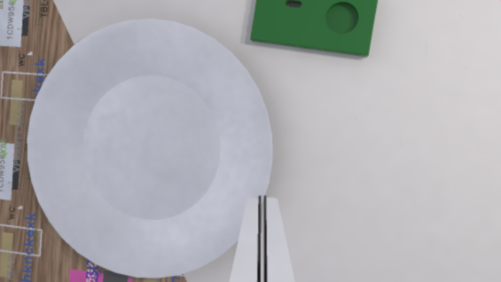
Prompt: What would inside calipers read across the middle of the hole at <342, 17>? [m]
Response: Approx. 0.03 m.

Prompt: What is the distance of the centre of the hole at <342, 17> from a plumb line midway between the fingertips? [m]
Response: Approx. 0.12 m.

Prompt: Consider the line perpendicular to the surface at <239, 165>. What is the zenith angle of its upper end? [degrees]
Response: Approx. 13°.

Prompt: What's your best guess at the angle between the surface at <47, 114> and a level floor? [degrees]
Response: Approx. 13°.

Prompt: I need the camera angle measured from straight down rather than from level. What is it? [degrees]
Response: Approx. 11°.

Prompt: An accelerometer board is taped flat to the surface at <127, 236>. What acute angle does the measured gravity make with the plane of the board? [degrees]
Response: Approx. 75°.

